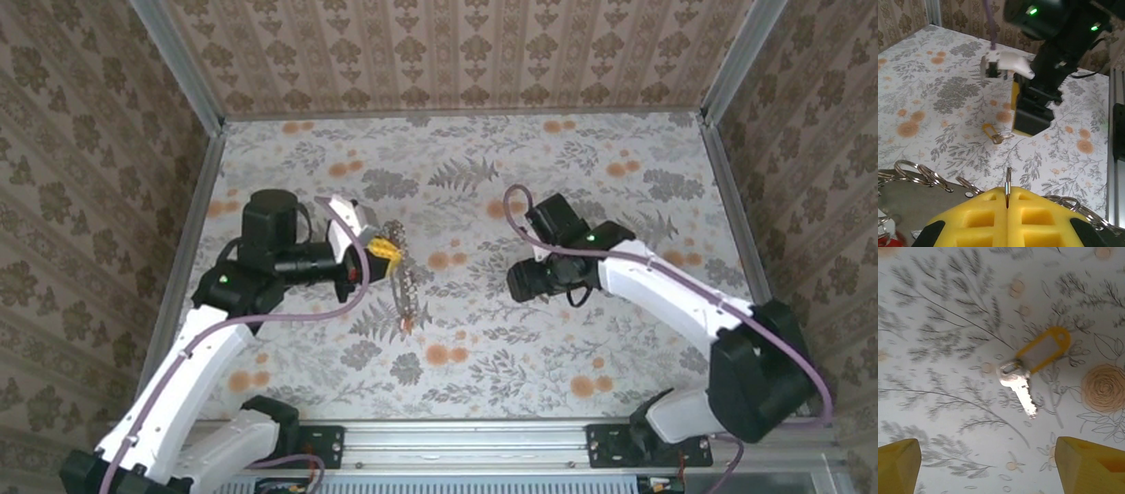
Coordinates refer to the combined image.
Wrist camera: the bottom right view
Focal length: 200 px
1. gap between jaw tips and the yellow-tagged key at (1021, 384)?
Approximately 8.2 centimetres
